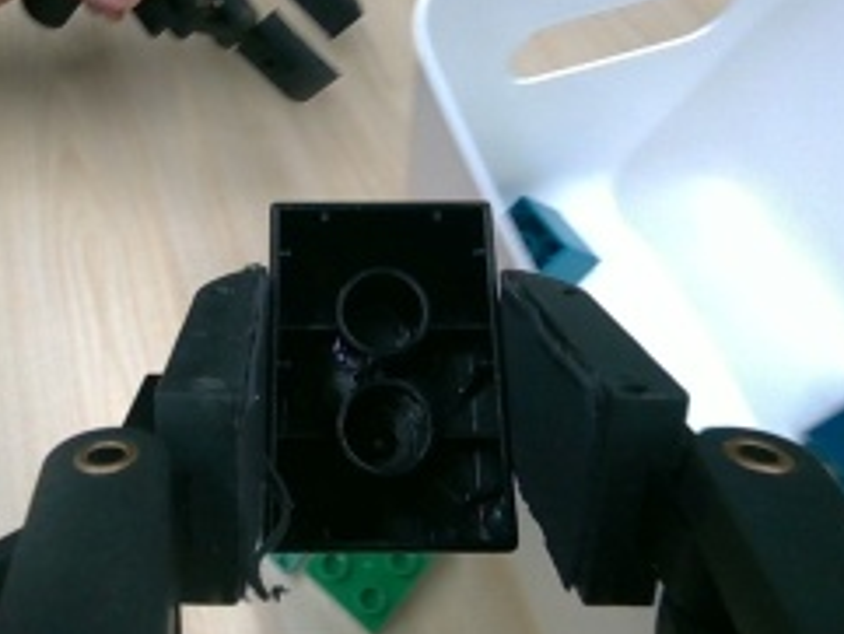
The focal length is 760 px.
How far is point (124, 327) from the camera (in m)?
0.320
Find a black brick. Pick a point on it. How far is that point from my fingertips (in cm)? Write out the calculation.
Where the fingertips would meet: at (377, 338), depth ≈ 11.2 cm
Black brick: at (383, 369), depth ≈ 10.3 cm
Ahead = object depth − fingertip depth = 10.3 − 11.2 = -0.9 cm
Right of the fingertips ≈ 0.0 cm
Down from the fingertips ≈ 0.4 cm
Distance = √(ahead² + right² + down²) = √((-0.9)² + 0.0² + 0.4²) = 1.0 cm
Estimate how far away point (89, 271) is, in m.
0.333
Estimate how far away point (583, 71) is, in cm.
26.6
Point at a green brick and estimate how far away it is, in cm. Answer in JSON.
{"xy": [369, 583], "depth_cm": 25.2}
